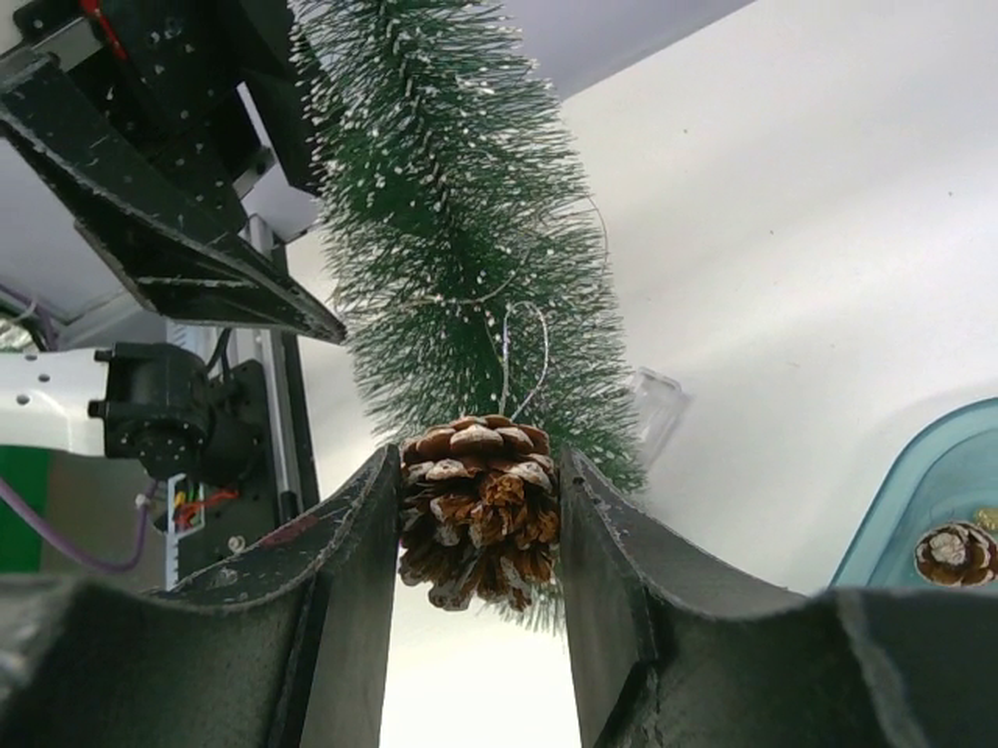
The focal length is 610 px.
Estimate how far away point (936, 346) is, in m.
0.401
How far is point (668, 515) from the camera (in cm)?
41.4
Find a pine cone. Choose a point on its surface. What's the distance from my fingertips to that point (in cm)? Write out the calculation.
Where the fingertips would meet: pixel (483, 462), depth ≈ 14.9 cm
Pine cone: pixel (479, 505), depth ≈ 12.6 cm
Ahead = object depth - fingertip depth = 12.6 - 14.9 = -2.3 cm
Right of the fingertips ≈ 0.0 cm
Down from the fingertips ≈ 0.6 cm
Distance = sqrt(ahead^2 + right^2 + down^2) = sqrt((-2.3)^2 + 0.0^2 + 0.6^2) = 2.4 cm
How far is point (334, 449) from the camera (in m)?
0.533
